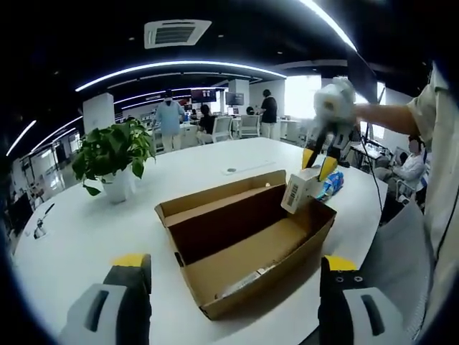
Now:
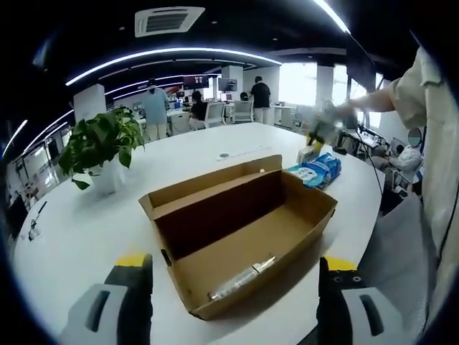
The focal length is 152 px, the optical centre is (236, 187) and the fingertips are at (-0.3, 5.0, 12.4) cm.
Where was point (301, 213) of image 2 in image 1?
[303, 223]
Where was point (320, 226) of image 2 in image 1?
[320, 235]
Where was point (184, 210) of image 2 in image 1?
[195, 220]
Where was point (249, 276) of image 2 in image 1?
[253, 279]
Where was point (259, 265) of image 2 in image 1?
[263, 270]
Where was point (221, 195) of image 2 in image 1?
[229, 206]
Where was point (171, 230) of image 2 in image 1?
[182, 237]
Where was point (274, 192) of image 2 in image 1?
[278, 205]
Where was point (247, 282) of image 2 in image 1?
[250, 282]
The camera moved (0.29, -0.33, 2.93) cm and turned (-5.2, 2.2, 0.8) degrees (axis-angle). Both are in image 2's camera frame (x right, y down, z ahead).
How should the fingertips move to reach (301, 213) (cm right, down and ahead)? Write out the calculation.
Same point in image 1: (303, 223)
Lens distortion: small
Corrected for the turn = (303, 223) rotated by (5.2, -2.2, -0.8) degrees = (295, 207)
Parallax in x = 295 − 301 = -6 px, too small to triangulate
Depth by eye ≈ 32.4 cm
Right of the camera ≈ 14.9 cm
Down from the camera ≈ 5.9 cm
From the fingertips = (right, down, depth) − fingertips = (14.9, 5.9, 32.4) − (-0.3, 5.0, 12.4) = (15.2, 0.9, 20.0) cm
Is that point where the fingertips would close? no
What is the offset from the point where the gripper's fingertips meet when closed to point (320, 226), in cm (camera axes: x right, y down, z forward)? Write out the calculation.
Same point in image 1: (320, 235)
Lens distortion: too large to triangulate
Depth by eye ≈ 22.3 cm
Right of the camera ≈ 14.3 cm
Down from the camera ≈ 6.7 cm
From the fingertips = (right, down, depth) − fingertips = (14.3, 6.7, 22.3) − (-0.3, 5.0, 12.4) = (14.6, 1.7, 9.9) cm
Is that point where the fingertips would close? no
